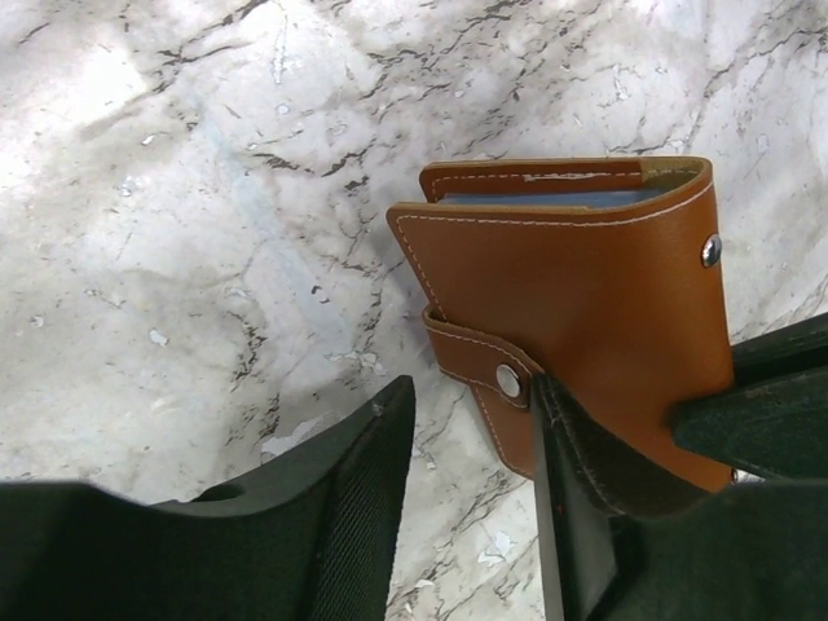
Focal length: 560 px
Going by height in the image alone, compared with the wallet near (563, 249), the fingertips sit lower.
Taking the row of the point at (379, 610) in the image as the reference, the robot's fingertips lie above it.
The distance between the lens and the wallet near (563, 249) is 4.5 in.
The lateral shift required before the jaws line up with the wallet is 0.8 in to the right.
